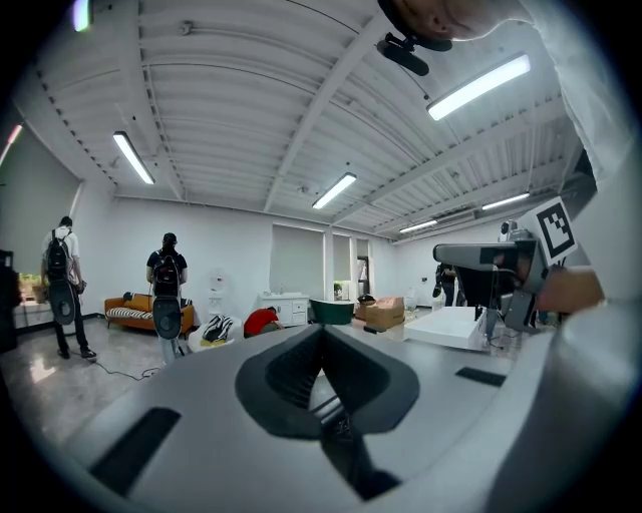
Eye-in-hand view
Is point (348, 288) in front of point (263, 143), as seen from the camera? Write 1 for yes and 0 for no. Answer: 0
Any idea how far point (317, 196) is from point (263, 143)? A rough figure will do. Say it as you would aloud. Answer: One hundred fifty-nine centimetres
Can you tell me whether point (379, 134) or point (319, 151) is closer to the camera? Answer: Point (379, 134)
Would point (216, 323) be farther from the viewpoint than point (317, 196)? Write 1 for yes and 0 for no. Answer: 0
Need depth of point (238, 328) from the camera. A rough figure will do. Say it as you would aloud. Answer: One hundred eighty-five centimetres
